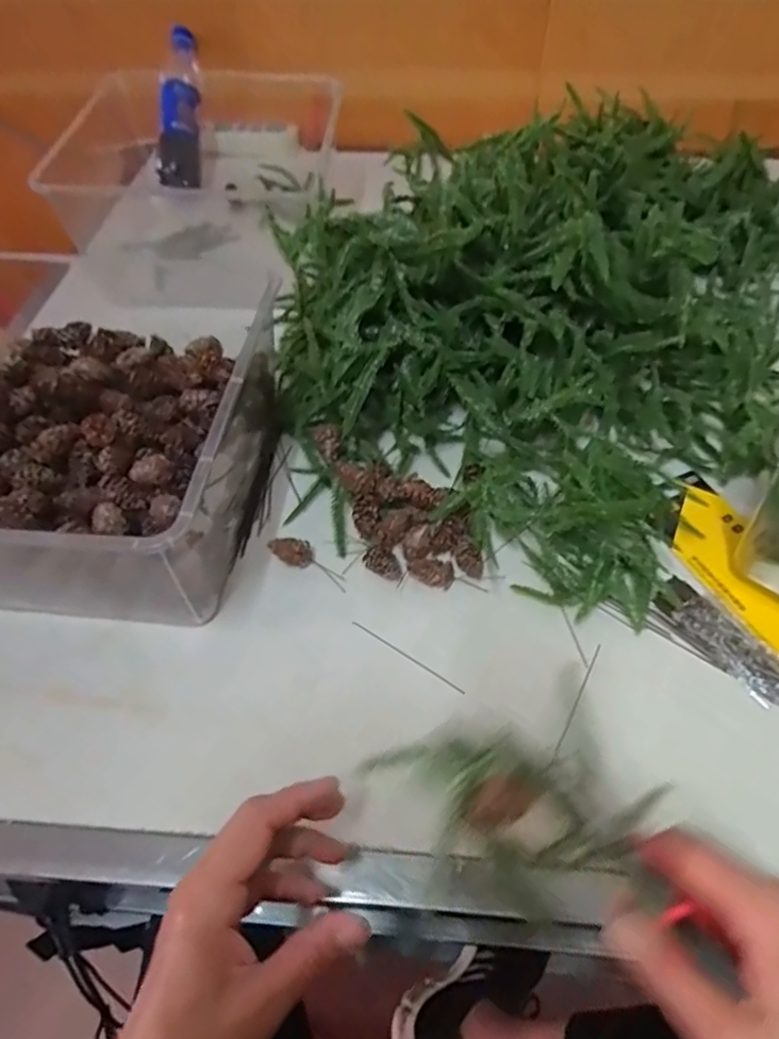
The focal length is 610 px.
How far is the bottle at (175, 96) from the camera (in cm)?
90.0
